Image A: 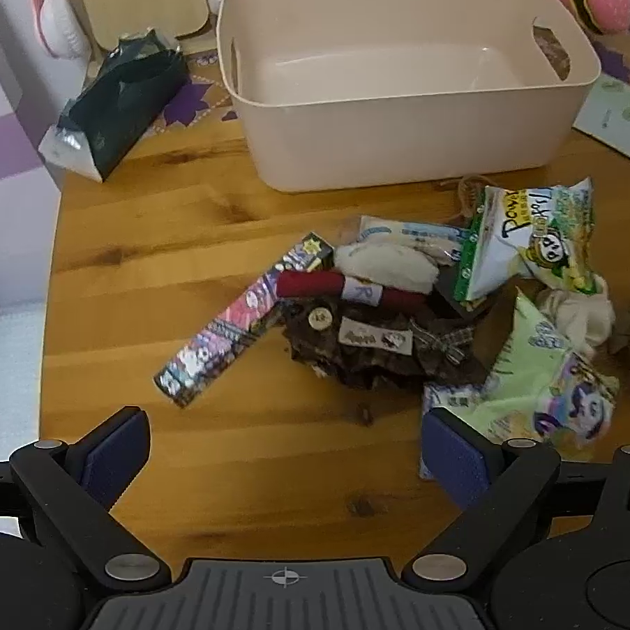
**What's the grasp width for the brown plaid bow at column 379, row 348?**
0.050 m

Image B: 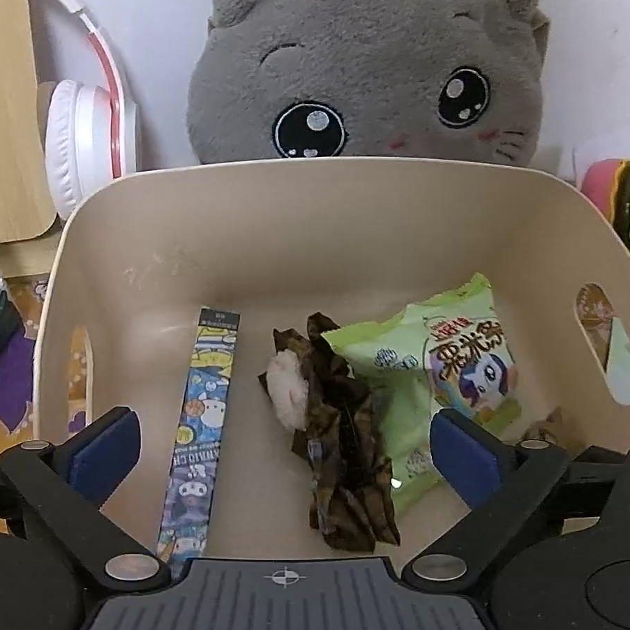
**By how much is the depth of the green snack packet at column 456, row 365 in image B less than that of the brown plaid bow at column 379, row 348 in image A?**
0.085 m

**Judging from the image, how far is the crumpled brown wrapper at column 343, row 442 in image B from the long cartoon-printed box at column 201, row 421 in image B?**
0.076 m

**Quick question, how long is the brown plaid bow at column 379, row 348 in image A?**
0.132 m

